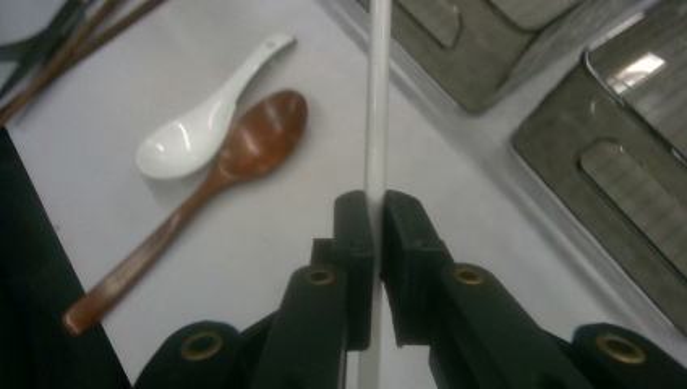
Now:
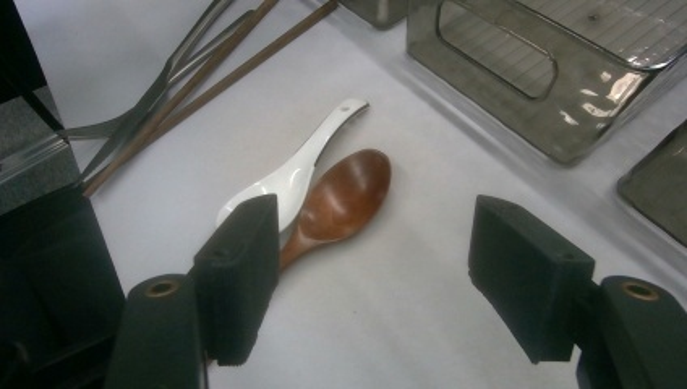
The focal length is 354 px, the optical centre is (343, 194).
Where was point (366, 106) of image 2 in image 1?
[294, 42]
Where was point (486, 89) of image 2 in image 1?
[409, 33]
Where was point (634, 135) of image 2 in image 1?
[539, 87]
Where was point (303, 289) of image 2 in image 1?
[222, 221]
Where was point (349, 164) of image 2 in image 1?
[264, 107]
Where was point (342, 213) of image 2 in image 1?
[257, 153]
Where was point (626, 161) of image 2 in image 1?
[526, 112]
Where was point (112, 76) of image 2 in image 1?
out of view
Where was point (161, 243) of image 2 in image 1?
[85, 175]
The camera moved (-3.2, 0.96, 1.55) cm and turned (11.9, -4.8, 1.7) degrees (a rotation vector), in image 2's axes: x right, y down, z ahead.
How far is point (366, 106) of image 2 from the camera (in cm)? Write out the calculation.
Match in image 1: (294, 42)
Lens distortion: small
With the camera's turn undone = (294, 42) rotated by (-11.9, 4.8, -1.7) degrees = (323, 125)
Disparity in x = 323 − 366 = -43 px
Pixels from centre = 323 − 343 = -20 px
Depth = (focal length × move right − pixels from centre × move ahead) / disparity = (354 × (-3.2) − (-20) × 1.55) / (-43) = (-1132.8 − (-31)) / (-43) = -1101.8 / (-43) = 25.6 cm
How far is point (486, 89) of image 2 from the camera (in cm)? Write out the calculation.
Match in image 1: (409, 33)
Lens distortion: small
With the camera's turn undone = (409, 33) rotated by (-11.9, 4.8, -1.7) degrees = (431, 111)
Disparity in x = 431 − 486 = -55 px
Pixels from centre = 431 − 343 = 88 px
Depth = (focal length × move right − pixels from centre × move ahead) / disparity = (354 × (-3.2) − 88 × 1.55) / (-55) = (-1132.8 − 136.4) / (-55) = -1269.2 / (-55) = 23.1 cm
